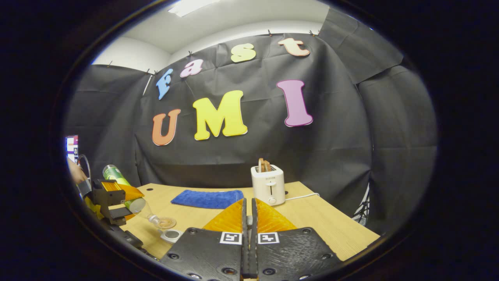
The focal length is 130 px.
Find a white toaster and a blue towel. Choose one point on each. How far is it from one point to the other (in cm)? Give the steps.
White toaster: pixel (267, 180), depth ≈ 44.0 cm
Blue towel: pixel (210, 200), depth ≈ 55.9 cm
Offset across the image ≈ 28.8 cm
Depth offset = 55.9 − 44.0 = 11.9 cm
Straight-line distance = √(offset across the image² + depth offset²) = √(28.8² + 11.9²) = 31.2 cm
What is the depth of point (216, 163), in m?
0.739
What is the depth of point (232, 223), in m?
0.088
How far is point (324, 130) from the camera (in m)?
0.564
